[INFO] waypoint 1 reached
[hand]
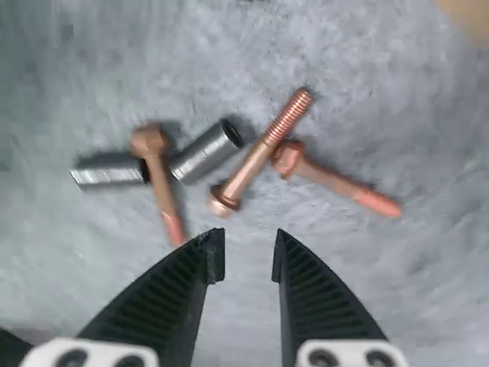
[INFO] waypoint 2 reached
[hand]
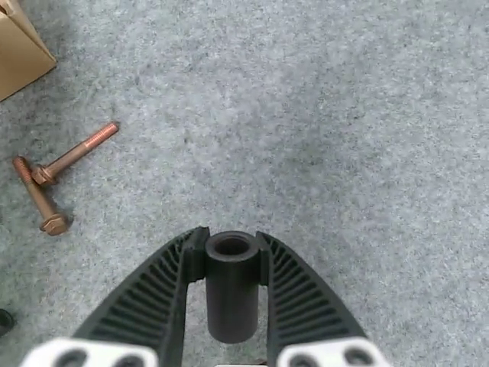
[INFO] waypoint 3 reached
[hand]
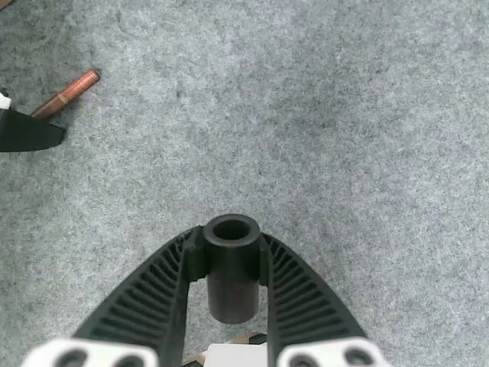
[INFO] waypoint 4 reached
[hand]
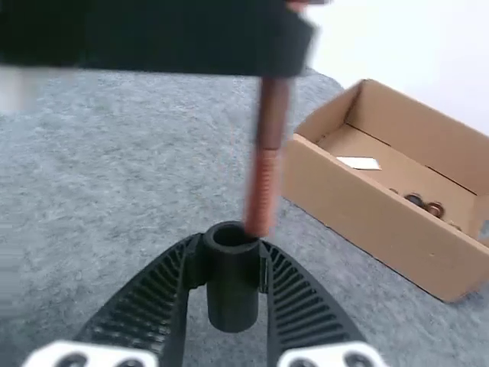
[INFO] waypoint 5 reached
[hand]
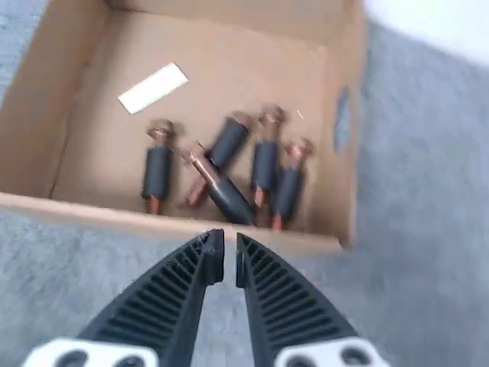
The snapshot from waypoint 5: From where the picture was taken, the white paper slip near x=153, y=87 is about 267 mm away.
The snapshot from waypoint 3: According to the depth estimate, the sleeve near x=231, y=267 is 122 mm from the camera.
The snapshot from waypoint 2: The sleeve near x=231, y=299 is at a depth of 125 mm.
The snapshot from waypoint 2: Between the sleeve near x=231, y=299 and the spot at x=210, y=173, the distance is 171 mm.
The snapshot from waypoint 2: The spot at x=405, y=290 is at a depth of 264 mm.
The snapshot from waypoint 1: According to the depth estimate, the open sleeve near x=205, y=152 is 161 mm from the camera.
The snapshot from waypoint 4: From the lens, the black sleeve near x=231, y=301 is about 127 mm away.
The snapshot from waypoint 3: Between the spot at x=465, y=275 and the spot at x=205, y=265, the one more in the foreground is the spot at x=205, y=265.
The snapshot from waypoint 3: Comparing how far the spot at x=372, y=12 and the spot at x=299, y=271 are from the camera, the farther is the spot at x=372, y=12.
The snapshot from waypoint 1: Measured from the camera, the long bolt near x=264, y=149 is 165 mm away.
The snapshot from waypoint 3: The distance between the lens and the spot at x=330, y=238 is 250 mm.
